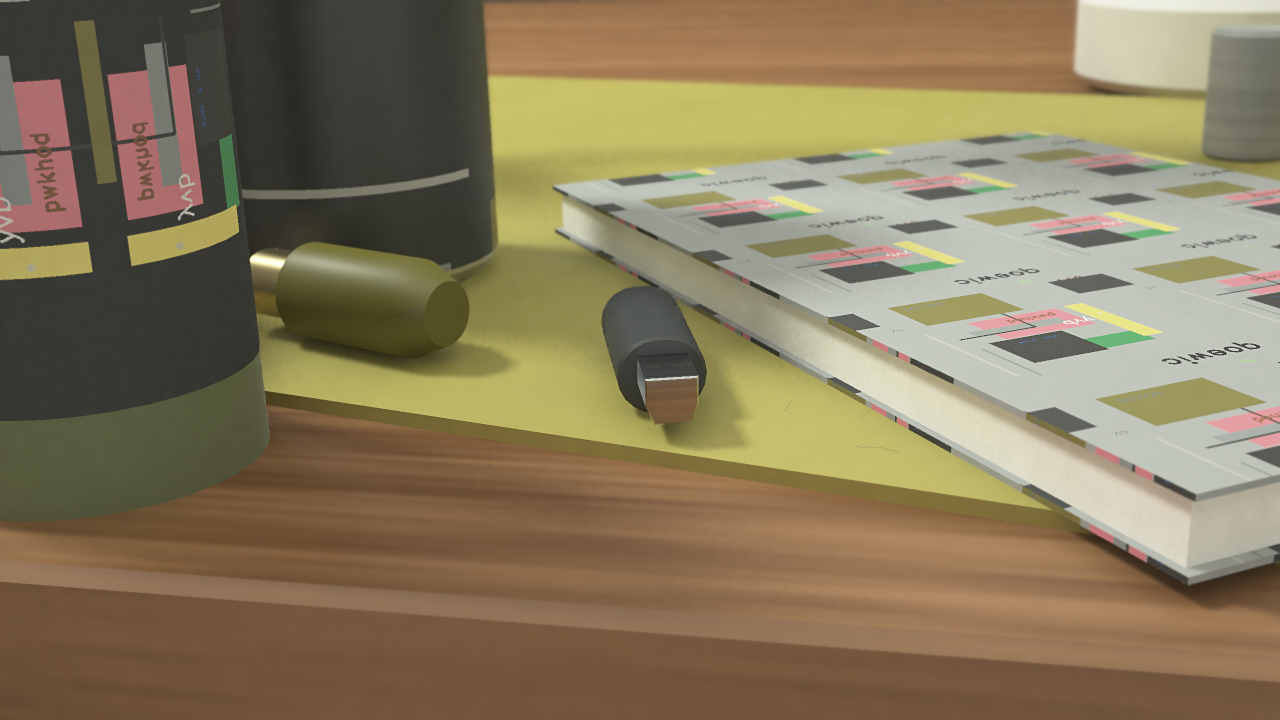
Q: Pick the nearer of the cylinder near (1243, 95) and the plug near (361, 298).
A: the plug
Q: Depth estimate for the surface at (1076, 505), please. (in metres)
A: 0.189 meters
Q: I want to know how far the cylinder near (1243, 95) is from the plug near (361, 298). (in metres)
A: 0.268 meters
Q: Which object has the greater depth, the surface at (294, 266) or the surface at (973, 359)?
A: the surface at (294, 266)
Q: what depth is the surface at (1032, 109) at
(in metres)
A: 0.514 meters
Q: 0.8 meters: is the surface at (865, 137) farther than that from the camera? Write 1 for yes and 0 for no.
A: 0
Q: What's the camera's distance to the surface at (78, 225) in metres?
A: 0.193 meters
